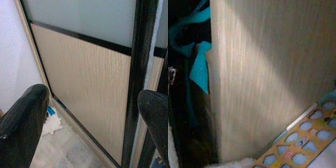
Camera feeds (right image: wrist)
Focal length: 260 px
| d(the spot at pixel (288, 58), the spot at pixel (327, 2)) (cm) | 11.7 |
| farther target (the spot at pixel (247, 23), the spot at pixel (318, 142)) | spot at pixel (318, 142) |
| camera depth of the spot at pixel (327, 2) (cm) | 44.1 |
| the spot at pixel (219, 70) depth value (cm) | 41.0 |
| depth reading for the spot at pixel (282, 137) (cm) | 57.6 |
